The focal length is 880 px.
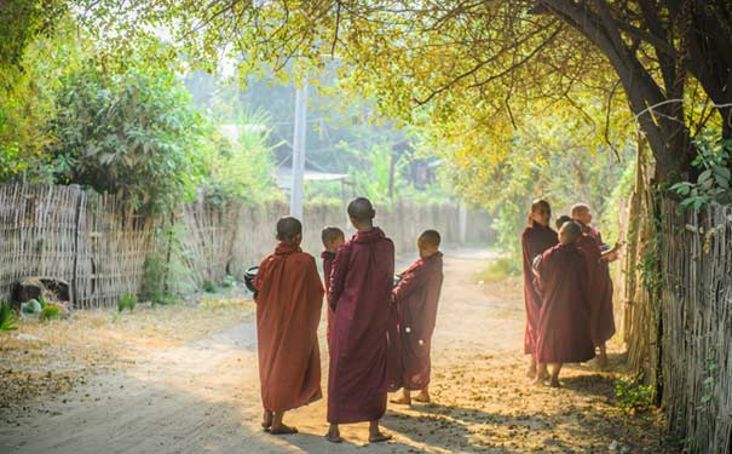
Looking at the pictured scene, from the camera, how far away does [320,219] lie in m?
23.3

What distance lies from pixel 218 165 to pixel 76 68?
7.65 metres

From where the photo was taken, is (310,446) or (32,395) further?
(32,395)

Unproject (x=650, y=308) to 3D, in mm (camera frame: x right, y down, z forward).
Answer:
(2335, 666, 7242)

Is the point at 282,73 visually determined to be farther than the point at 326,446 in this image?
Yes

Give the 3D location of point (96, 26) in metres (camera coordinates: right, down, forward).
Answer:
(-2.39, -1.78, 7.82)

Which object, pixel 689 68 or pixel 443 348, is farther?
pixel 443 348

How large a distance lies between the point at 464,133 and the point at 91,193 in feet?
20.2

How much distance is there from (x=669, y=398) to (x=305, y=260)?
2.85 m

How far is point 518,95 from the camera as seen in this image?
31.7ft

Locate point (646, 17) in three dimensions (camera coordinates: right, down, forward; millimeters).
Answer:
(2188, -1631, 6875)

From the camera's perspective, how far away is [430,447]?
6.25m

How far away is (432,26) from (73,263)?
23.9 feet

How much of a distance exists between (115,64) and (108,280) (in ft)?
17.4

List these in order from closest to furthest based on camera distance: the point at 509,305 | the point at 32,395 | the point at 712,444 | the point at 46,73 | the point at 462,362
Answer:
the point at 712,444, the point at 32,395, the point at 462,362, the point at 46,73, the point at 509,305

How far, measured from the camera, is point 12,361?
344 inches

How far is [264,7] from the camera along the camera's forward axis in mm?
8328

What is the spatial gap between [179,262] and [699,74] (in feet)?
35.6

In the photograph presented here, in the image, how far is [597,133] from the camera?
33.3ft

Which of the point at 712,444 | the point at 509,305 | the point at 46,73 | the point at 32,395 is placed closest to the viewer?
the point at 712,444

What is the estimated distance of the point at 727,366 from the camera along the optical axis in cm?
503

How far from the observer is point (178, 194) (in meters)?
14.8

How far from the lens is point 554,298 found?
8625mm
